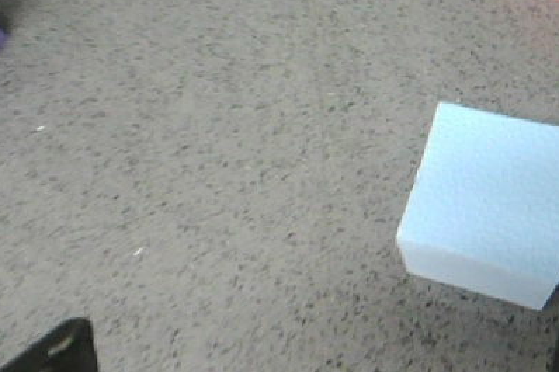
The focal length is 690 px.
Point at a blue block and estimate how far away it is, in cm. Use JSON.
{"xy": [488, 221], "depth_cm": 25.6}
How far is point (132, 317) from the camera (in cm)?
33.0
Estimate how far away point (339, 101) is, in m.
0.351
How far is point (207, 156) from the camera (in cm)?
35.4
